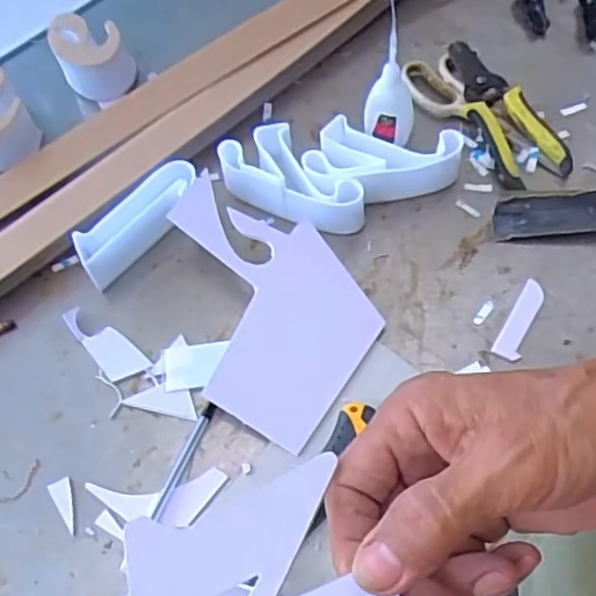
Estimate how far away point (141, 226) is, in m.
0.58
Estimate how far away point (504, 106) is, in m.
0.63
